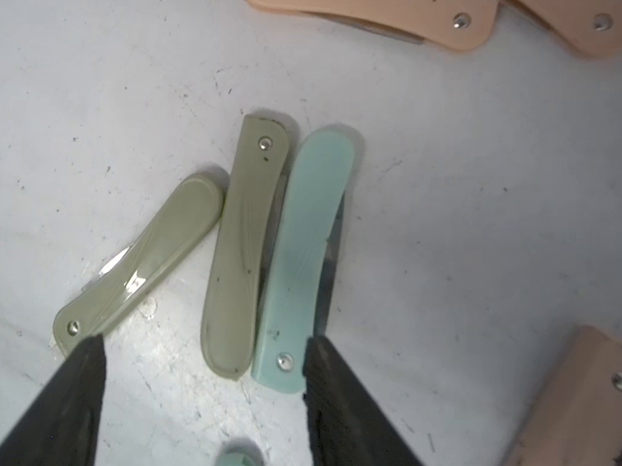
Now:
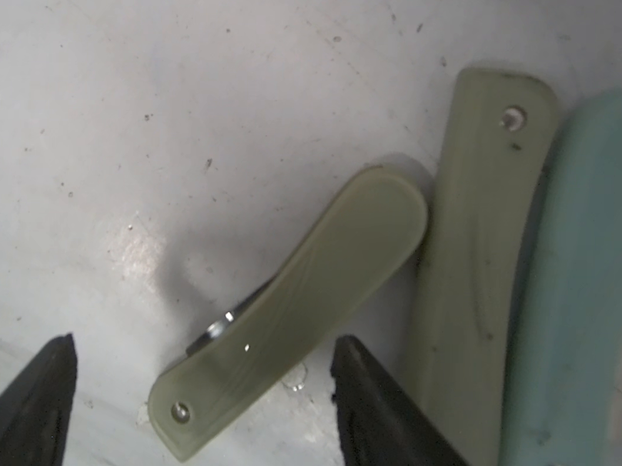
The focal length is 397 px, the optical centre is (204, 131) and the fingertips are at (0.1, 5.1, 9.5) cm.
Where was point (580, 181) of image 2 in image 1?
[298, 180]
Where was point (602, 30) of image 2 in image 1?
[321, 96]
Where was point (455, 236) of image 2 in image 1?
[232, 213]
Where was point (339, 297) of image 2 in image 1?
[171, 252]
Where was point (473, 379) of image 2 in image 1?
[238, 298]
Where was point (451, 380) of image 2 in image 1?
[226, 298]
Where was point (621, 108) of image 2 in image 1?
[320, 138]
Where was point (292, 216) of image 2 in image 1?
[154, 203]
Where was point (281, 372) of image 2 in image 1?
[136, 301]
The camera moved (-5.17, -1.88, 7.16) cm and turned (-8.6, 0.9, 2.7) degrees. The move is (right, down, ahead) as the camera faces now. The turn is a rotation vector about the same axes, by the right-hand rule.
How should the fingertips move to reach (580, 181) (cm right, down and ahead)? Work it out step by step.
In image 1: (298, 180)
Lens distortion: small
Without the rotation = (298, 180) rotated by (8.6, -0.9, -2.7) degrees = (292, 116)
Disparity in x = 292 − 580 = -288 px
Pixels from centre = 292 − 204 = 88 px
Depth = (focal length × move right − pixels from centre × move ahead) / disparity = (397 × (-5.17) − 88 × 7.16) / (-288) = (-2052.49 − 630.08) / (-288) = -2682.57 / (-288) = 9.3 cm
Right of the camera = (x − centre x) × depth / focal length = (580 − 204) × 9.3 / 397 = 8.8 cm
Down from the camera = (y − centre y) × depth / focal length = (181 − 131) × 9.3 / 397 = 1.2 cm
Offset = (right, down, depth) − fingertips = (8.8, 1.2, 9.3) − (0.1, 5.1, 9.5) = (8.7, -3.9, -0.2) cm
Would closing now pinch that exact spot? no
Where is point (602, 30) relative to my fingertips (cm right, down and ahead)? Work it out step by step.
In image 1: (321, 96)
Lens distortion: small
Without the rotation = (321, 96) rotated by (8.6, -0.9, -2.7) degrees = (314, 29)
Disparity in x = 314 − 602 = -288 px
Pixels from centre = 314 − 204 = 110 px
Depth = (focal length × move right − pixels from centre × move ahead) / disparity = (397 × (-5.17) − 110 × 7.16) / (-288) = (-2052.49 − 787.6) / (-288) = -2840.09 / (-288) = 9.9 cm
Right of the camera = (x − centre x) × depth / focal length = (602 − 204) × 9.9 / 397 = 9.9 cm
Down from the camera = (y − centre y) × depth / focal length = (30 − 131) × 9.9 / 397 = -2.5 cm
Offset = (right, down, depth) − fingertips = (9.9, -2.5, 9.9) − (0.1, 5.1, 9.5) = (9.8, -7.6, 0.4) cm
Would closing now pinch that exact spot? no
